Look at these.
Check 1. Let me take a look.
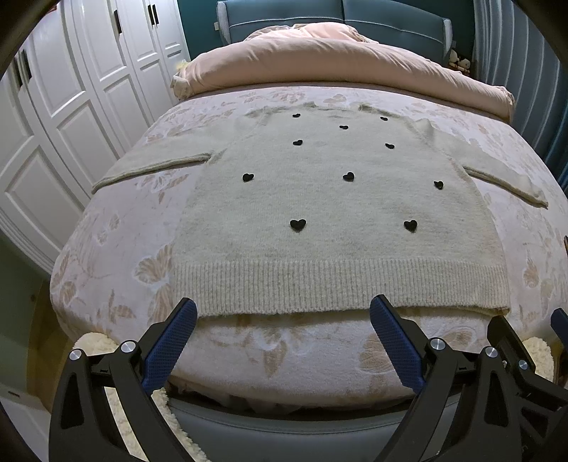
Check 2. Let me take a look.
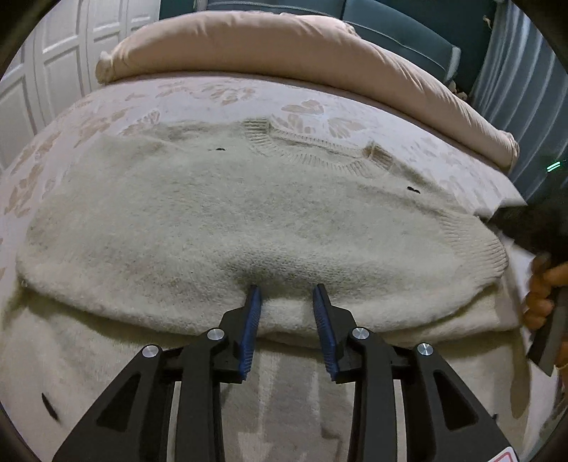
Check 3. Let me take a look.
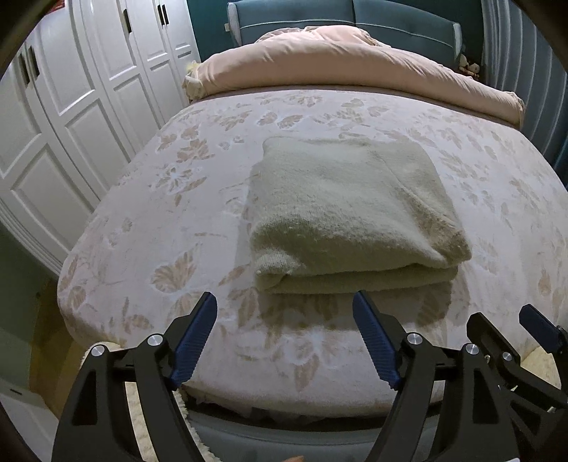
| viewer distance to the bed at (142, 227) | 30.6 centimeters. |
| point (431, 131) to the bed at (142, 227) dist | 68.7 centimeters. |
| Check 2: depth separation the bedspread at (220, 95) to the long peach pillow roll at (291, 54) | 6.7 centimeters. |
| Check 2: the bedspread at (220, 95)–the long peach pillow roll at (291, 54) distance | 24.7 centimeters. |
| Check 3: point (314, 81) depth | 65.5 centimeters. |
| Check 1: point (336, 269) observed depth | 26.3 centimeters. |
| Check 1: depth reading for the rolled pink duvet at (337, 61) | 61.9 centimeters. |
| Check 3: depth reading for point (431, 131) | 43.0 centimeters. |
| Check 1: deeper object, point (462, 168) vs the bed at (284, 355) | Point (462, 168). |
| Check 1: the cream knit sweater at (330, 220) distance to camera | 30.9 centimeters. |
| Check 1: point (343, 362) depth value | 19.7 centimeters. |
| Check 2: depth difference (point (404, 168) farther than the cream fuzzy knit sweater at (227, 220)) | 8.7 centimeters. |
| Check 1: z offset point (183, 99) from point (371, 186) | 41.7 centimeters. |
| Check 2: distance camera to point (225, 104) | 31.5 centimeters. |
